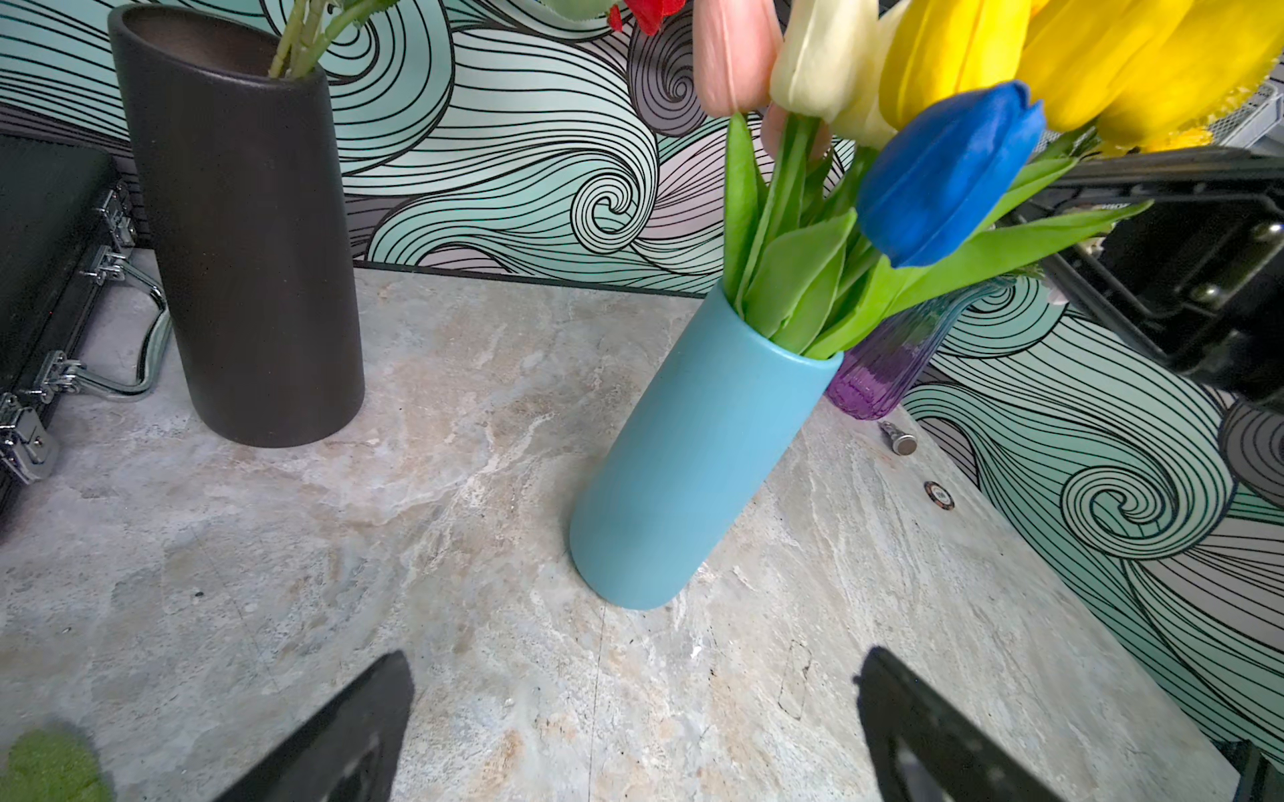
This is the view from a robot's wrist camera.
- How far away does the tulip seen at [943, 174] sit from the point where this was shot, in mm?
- Depth: 114 mm.
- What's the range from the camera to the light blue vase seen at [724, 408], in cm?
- Depth: 22.0 cm.
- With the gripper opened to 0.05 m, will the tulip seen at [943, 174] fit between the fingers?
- Yes.
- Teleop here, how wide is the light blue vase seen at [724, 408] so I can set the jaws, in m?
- 0.082 m wide.
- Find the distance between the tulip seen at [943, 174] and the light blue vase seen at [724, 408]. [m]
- 0.124 m or so.
